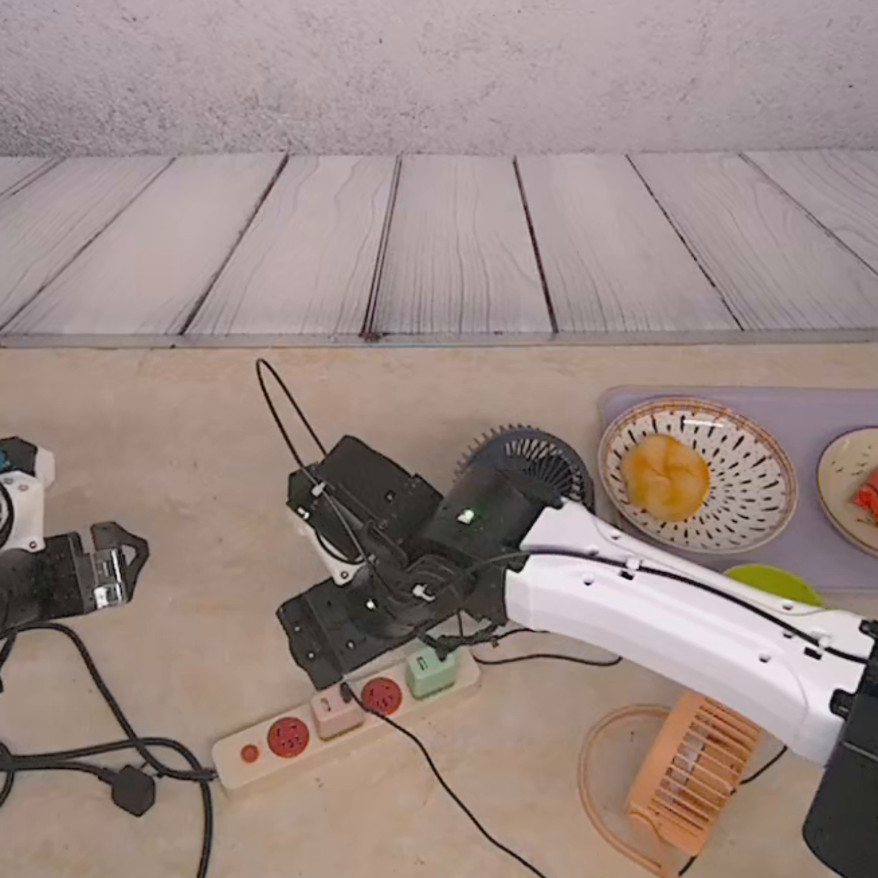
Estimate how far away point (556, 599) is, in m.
0.54
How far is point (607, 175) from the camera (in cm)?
109.4
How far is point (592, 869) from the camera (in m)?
0.84
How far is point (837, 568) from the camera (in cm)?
103.4
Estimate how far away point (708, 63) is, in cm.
99.8
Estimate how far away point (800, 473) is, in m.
1.06
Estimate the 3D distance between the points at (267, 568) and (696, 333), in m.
0.61
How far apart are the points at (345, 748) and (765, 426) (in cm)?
56.6
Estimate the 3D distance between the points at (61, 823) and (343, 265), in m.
0.66
